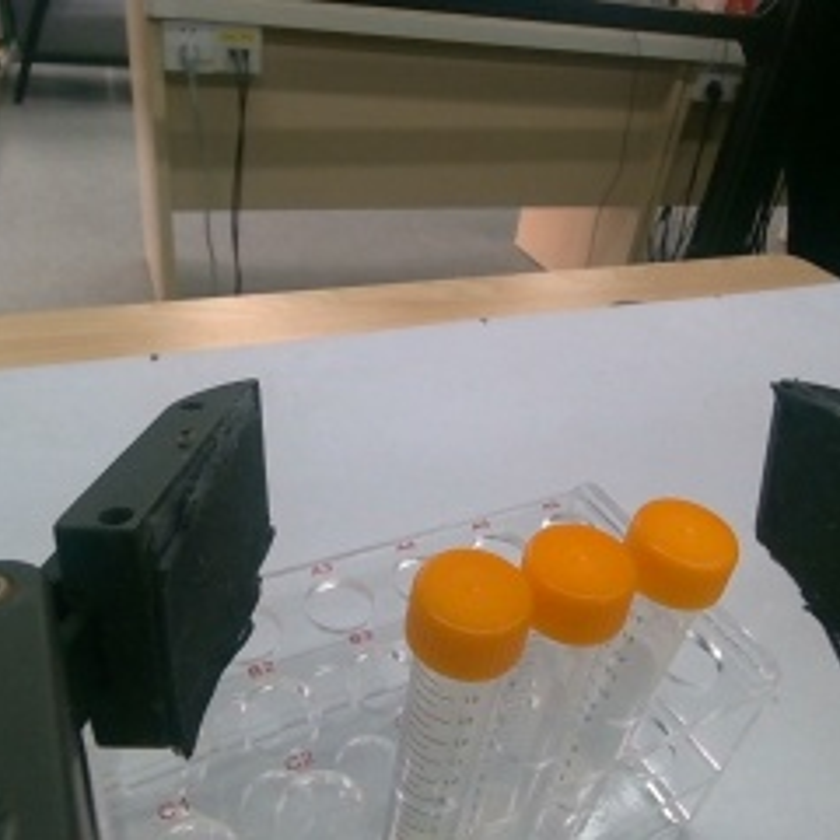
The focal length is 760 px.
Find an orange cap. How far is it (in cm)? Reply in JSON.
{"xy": [470, 593], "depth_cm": 12.6}
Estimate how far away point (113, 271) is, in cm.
205.2
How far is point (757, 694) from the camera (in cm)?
18.1
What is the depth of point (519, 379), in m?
0.429
